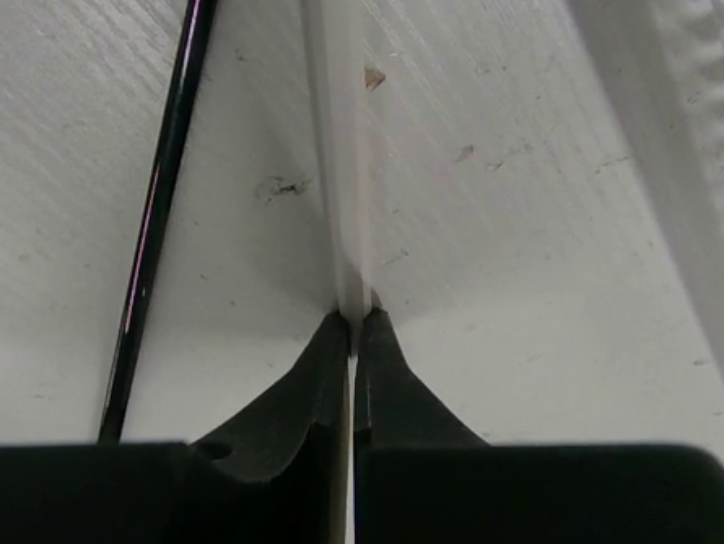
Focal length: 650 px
In this photo, of point column 719, row 238 and point column 339, row 44, the more distant one is point column 719, row 238.
The camera sees point column 199, row 59 at a depth of 100mm.
Looking through the camera, point column 288, row 254 is about 134mm away.
Relative to point column 358, row 116, point column 584, row 411 is further back by 79mm.
The distance of point column 519, row 196 from point column 358, row 116 is about 38mm.
